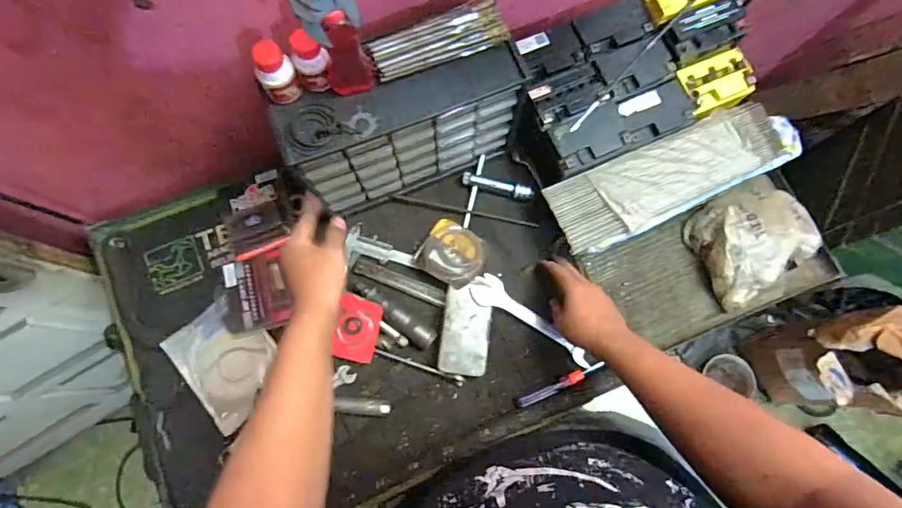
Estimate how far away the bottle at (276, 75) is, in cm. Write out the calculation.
Opposite edges: (260, 39), (288, 103)
Actual span: about 7.5 cm
Span in pixels = sqrt((288 - 260)^2 + (103 - 39)^2) = 70 px
Focal length: about 480 px
Distance from the camera = focal length * actual span / span in pixels = 480 * 7.5 / 70 = 51.4 cm
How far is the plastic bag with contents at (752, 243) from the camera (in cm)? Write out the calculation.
Opposite edges: (712, 290), (812, 218)
Actual span: about 18.3 cm
Span in pixels = sqrt((812 - 712)^2 + (290 - 218)^2) = 123 px
Distance from the camera = focal length * actual span / span in pixels = 480 * 18.3 / 123 = 71.4 cm
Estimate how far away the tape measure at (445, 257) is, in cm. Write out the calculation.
Opposite edges: (424, 238), (481, 272)
Actual span: about 9.9 cm
Span in pixels = sqrt((481 - 424)^2 + (272 - 238)^2) = 66 px
Distance from the camera = focal length * actual span / span in pixels = 480 * 9.9 / 66 = 72.0 cm
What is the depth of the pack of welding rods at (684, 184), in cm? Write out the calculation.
Opposite edges: (558, 225), (789, 120)
Actual span: about 36.4 cm
Span in pixels = sqrt((789 - 558)^2 + (225 - 120)^2) = 254 px
Distance from the camera = focal length * actual span / span in pixels = 480 * 36.4 / 254 = 68.8 cm
